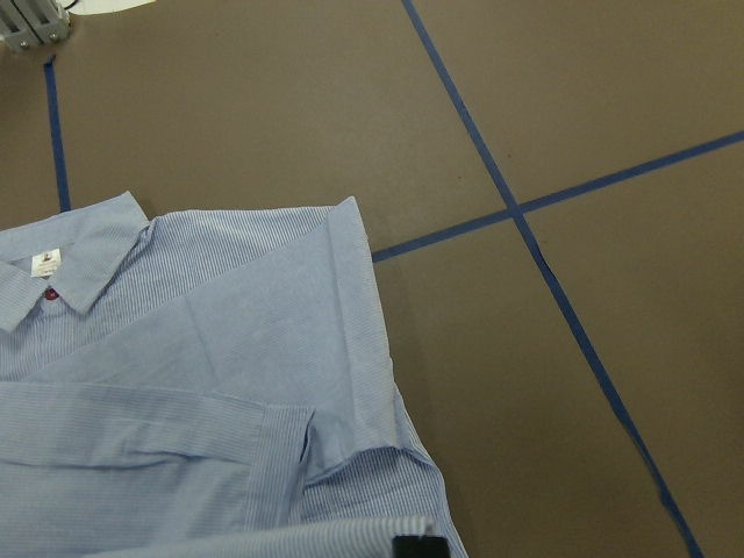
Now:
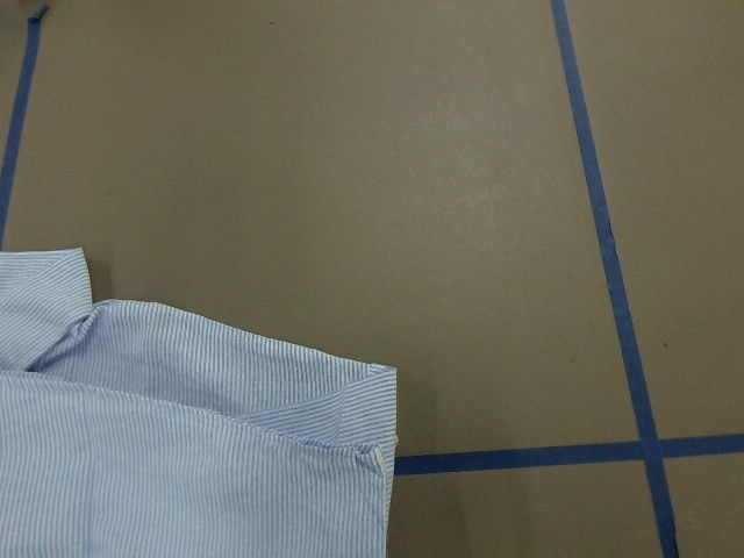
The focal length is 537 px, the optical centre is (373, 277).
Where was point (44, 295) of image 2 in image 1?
[113, 223]
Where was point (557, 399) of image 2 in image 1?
[455, 199]
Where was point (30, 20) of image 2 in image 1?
[45, 65]
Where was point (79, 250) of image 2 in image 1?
[128, 192]
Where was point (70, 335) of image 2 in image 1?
[141, 239]
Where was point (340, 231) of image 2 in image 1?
[298, 142]
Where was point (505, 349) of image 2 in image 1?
[417, 181]
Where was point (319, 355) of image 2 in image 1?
[305, 209]
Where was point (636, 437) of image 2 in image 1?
[504, 207]
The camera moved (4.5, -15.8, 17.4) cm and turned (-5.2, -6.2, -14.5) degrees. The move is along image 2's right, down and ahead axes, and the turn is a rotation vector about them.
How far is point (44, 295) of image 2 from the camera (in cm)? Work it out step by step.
Same point in image 1: (113, 223)
Lens distortion: small
Without the rotation = (113, 223) rotated by (5.2, 6.2, 14.5) degrees = (204, 122)
Parallax in y = 122 − 295 = -173 px
Pixels from centre = 122 − 277 = -155 px
Depth = (focal length × move down − pixels from centre × move ahead) / parallax = (537 × (-15.8) − (-155) × 17.4) / (-173) = (-8484.6 − (-2697)) / (-173) = -5787.6 / (-173) = 33.5 cm
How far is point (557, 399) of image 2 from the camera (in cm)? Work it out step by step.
Same point in image 1: (455, 199)
Lens distortion: small
Without the rotation = (455, 199) rotated by (5.2, 6.2, 14.5) degrees = (541, 178)
Parallax in y = 178 − 399 = -221 px
Pixels from centre = 178 − 277 = -99 px
Depth = (focal length × move down − pixels from centre × move ahead) / parallax = (537 × (-15.8) − (-99) × 17.4) / (-221) = (-8484.6 − (-1722.6)) / (-221) = -6762 / (-221) = 30.6 cm
